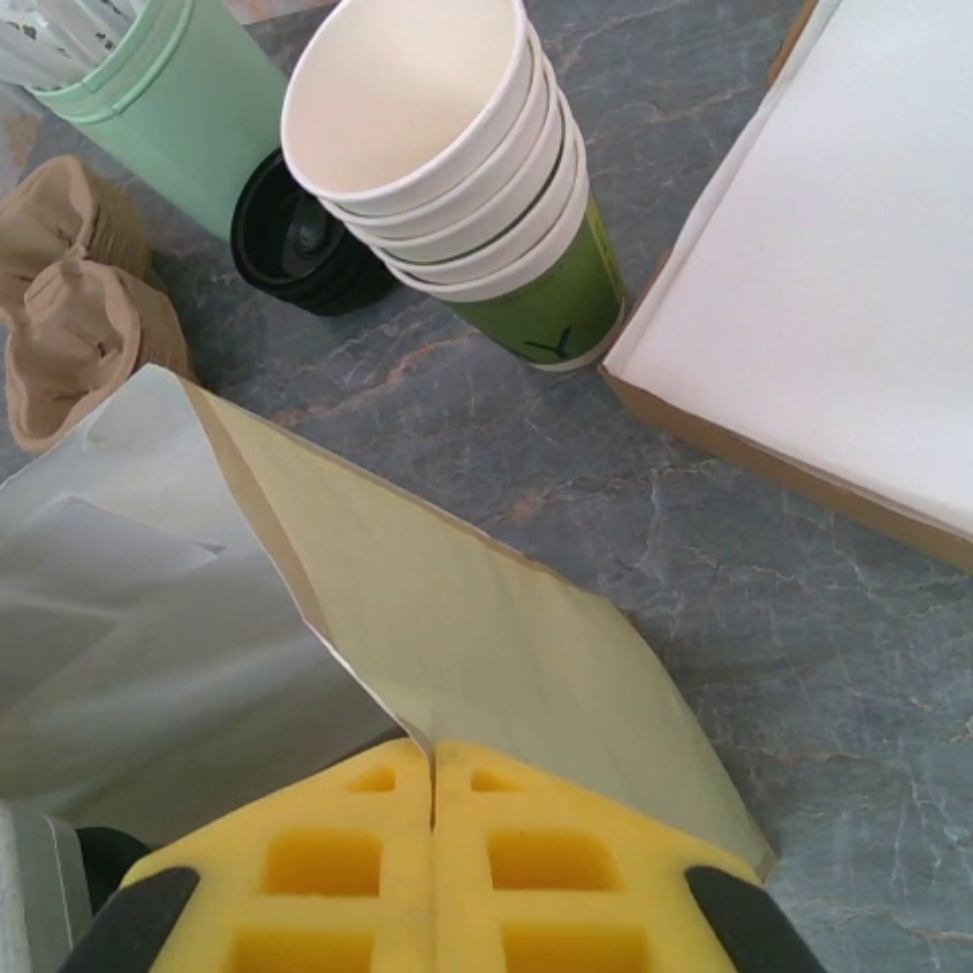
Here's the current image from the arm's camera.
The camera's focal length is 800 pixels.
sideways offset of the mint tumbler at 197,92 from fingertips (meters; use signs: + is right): -0.12
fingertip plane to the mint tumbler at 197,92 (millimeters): 386
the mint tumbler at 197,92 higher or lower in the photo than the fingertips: higher
